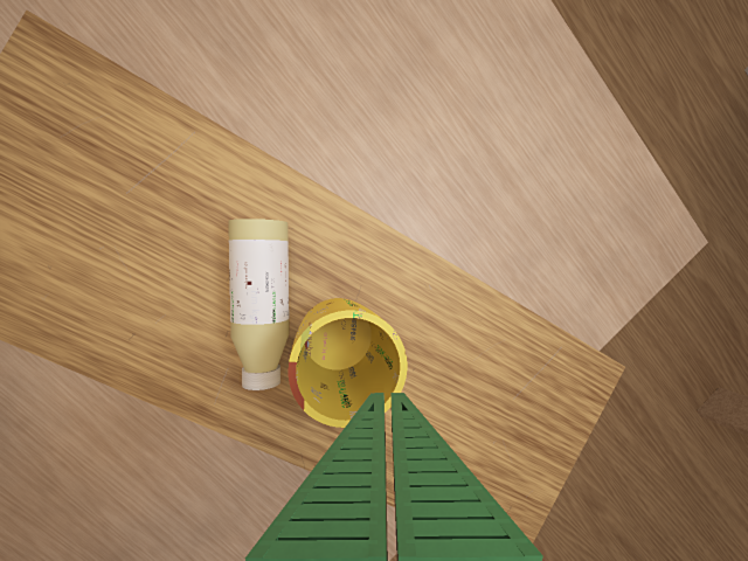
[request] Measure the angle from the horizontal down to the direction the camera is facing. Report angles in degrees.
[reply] 79 degrees
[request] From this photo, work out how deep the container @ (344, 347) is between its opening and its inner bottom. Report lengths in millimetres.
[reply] 93 millimetres
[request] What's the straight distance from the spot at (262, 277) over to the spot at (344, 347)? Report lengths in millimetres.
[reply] 100 millimetres
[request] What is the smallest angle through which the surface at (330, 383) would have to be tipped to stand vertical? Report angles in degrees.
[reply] 3 degrees
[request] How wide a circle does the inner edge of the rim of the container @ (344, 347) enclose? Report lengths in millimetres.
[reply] 66 millimetres
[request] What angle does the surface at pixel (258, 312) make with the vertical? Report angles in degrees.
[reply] 85 degrees
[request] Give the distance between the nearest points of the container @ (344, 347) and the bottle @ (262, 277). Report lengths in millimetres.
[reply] 6 millimetres
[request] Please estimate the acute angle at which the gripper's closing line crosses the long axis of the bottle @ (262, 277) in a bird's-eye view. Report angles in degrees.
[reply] 88 degrees
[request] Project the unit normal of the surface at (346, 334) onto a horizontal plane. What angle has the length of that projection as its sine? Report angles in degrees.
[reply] 0 degrees
